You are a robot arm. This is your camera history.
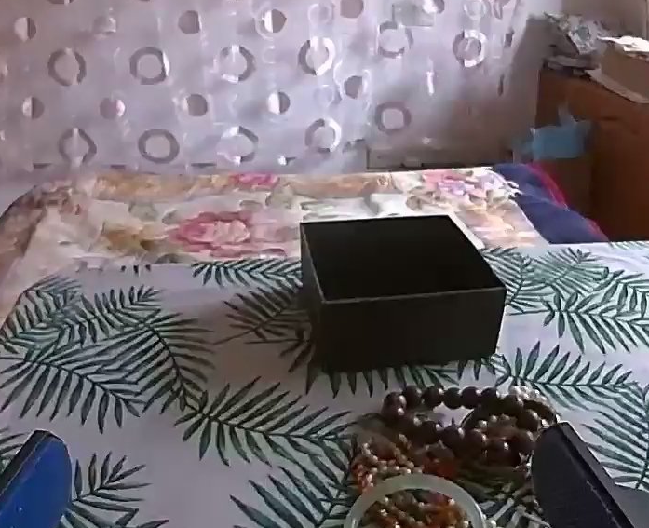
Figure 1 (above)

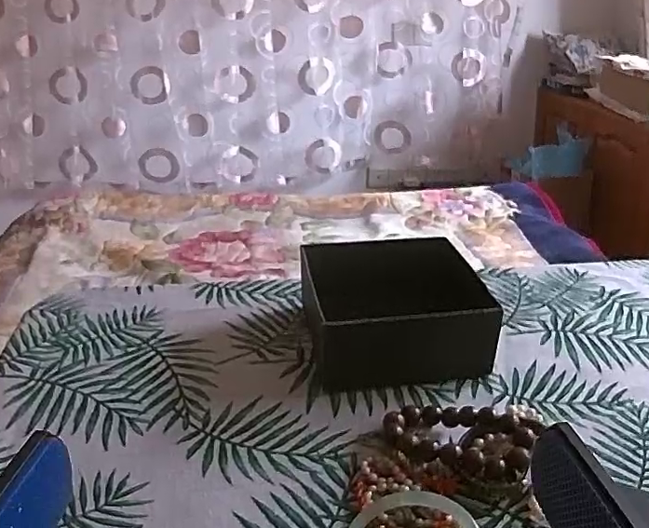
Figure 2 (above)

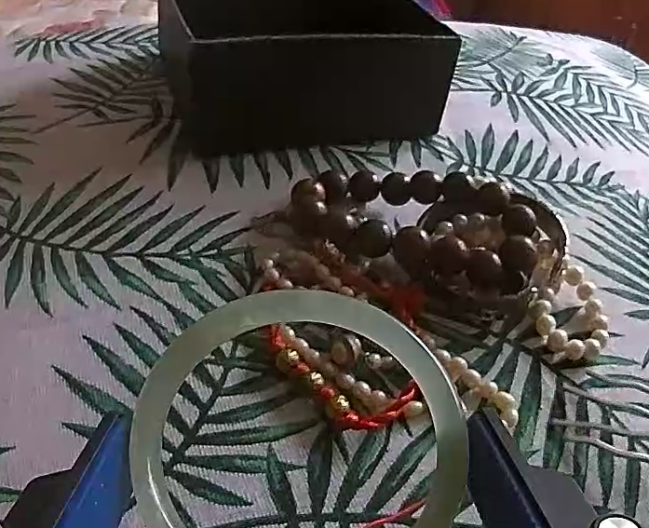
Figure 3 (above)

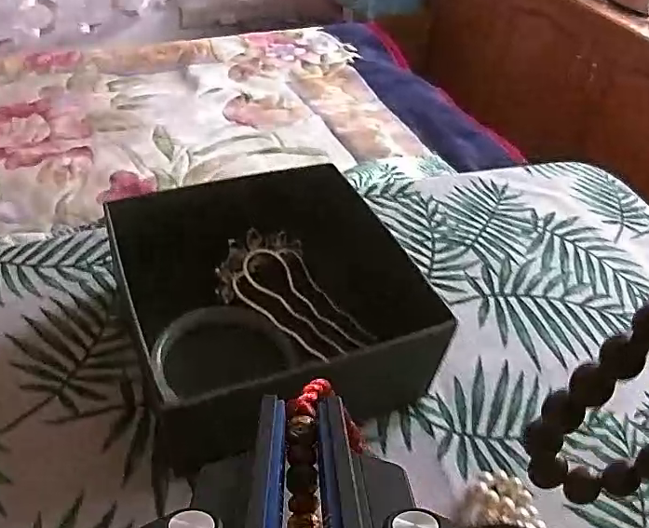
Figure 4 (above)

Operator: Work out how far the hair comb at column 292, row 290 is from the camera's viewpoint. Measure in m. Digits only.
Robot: 0.31
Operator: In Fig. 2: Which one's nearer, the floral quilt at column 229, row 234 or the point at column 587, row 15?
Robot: floral quilt at column 229, row 234
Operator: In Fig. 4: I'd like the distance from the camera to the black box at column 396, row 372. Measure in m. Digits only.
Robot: 0.24
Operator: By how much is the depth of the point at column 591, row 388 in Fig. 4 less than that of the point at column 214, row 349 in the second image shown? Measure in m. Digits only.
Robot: 0.29
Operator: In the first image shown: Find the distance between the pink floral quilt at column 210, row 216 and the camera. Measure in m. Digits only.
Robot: 1.36
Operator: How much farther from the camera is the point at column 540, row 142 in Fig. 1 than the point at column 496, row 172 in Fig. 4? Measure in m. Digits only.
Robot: 1.45
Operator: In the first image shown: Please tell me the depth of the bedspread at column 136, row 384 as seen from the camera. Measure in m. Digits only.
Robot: 0.37
